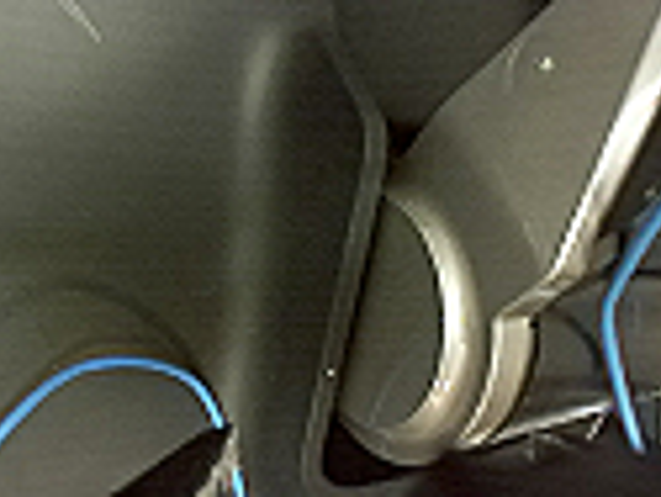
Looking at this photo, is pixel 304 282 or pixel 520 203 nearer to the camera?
pixel 520 203

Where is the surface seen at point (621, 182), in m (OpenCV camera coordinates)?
(0.083, -0.019, 0.144)

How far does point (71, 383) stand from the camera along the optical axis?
0.171 metres

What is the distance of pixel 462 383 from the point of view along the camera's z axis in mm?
162

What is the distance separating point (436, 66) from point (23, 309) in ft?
0.798

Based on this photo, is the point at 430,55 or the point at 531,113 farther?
the point at 430,55

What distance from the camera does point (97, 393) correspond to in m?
0.178

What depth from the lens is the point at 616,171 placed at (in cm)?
14.2

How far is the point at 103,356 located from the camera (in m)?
0.176

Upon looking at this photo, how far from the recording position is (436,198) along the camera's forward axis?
175 millimetres

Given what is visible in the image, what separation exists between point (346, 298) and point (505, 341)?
0.060 meters

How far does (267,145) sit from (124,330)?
9.4 centimetres

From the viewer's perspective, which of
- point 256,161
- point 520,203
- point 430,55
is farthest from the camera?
point 430,55

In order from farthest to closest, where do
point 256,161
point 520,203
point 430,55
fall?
point 430,55, point 256,161, point 520,203

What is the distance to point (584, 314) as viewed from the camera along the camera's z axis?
0.177 meters

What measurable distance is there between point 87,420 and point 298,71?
0.532 ft

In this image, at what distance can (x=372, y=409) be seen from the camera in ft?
0.630

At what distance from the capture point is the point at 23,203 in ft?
0.509

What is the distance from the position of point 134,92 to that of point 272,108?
0.174 ft

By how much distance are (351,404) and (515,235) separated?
99 millimetres

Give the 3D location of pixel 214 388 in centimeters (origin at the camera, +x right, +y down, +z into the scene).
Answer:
(-5.2, 6.3, 20.8)

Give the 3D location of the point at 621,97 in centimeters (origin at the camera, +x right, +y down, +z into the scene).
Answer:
(7.9, -4.1, 13.8)

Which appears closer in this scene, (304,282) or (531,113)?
(531,113)
